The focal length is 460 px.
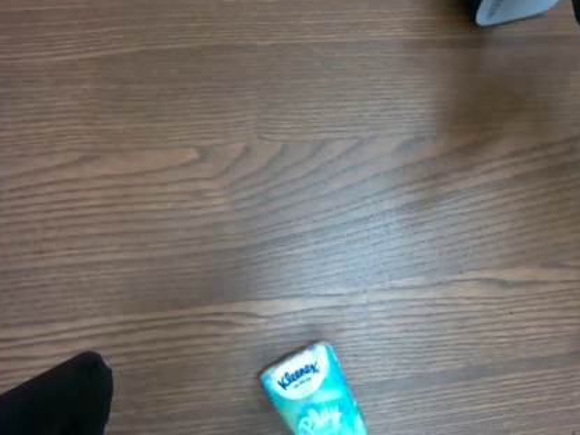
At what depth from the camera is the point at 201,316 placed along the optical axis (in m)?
0.342

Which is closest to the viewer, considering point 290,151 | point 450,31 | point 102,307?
point 102,307

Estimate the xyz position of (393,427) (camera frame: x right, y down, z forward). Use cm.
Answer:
(7.7, 15.6, 32.9)

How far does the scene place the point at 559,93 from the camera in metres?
0.387

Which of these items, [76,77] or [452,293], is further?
[76,77]

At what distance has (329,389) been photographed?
0.993ft

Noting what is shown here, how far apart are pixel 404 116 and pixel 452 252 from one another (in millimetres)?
121

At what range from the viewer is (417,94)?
0.383 metres

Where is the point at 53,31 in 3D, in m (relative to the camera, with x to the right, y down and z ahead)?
(-0.186, -0.148, 0.385)

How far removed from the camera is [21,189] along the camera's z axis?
0.359m

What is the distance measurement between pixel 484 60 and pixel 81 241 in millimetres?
365

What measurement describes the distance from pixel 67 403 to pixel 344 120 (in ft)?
1.068

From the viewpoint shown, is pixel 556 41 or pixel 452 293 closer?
pixel 452 293

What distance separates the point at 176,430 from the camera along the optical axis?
32.7cm

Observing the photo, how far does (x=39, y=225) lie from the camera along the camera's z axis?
0.353m

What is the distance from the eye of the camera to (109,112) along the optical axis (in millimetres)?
372

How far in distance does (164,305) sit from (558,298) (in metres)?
0.312

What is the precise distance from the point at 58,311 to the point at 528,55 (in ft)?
1.452

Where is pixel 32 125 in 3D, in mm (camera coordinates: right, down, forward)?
(-193, -70, 369)

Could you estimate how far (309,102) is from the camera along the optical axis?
37.8cm

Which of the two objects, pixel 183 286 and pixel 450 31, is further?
pixel 450 31

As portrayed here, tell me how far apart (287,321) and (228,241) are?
0.075m

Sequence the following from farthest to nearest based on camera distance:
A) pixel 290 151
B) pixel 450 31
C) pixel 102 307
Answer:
pixel 450 31 → pixel 290 151 → pixel 102 307
